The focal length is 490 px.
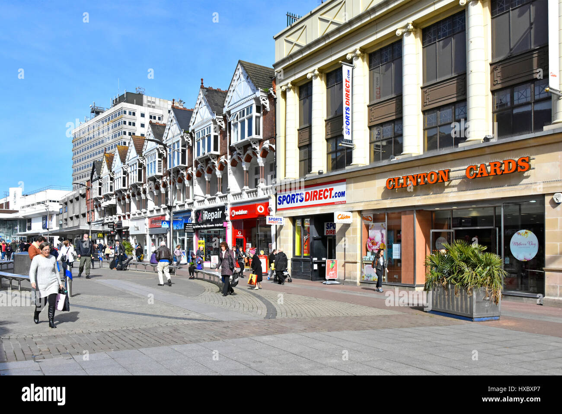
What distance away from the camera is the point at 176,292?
17703 millimetres

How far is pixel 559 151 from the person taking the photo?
14812 mm

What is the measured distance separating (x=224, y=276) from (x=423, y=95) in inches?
426

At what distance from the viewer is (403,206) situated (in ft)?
66.1

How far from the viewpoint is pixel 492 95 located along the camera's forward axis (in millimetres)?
17297

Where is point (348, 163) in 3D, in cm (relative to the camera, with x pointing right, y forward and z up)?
(326, 2380, 210)

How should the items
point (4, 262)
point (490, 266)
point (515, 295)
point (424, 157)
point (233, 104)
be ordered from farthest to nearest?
point (233, 104)
point (4, 262)
point (424, 157)
point (515, 295)
point (490, 266)

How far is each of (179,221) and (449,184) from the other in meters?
30.2

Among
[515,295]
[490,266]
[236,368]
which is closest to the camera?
[236,368]

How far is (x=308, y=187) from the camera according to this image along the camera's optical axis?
26.5 m

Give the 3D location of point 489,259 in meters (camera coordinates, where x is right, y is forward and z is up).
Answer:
(4.95, 11.70, -1.24)

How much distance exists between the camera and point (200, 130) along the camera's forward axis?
3966cm

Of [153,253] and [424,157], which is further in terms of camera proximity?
[153,253]

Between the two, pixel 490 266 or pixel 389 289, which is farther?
pixel 389 289

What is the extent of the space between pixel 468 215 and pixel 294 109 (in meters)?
13.1

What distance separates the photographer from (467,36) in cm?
1772

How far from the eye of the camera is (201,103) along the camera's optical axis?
40031mm

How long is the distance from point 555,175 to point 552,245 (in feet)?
6.92

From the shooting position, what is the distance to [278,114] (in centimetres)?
2917

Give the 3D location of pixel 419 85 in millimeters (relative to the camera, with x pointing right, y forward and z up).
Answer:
(5636, 20125, 4966)

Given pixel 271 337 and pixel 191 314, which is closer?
pixel 271 337

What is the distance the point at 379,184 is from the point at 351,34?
7481mm

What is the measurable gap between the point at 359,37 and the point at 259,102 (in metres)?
10.4
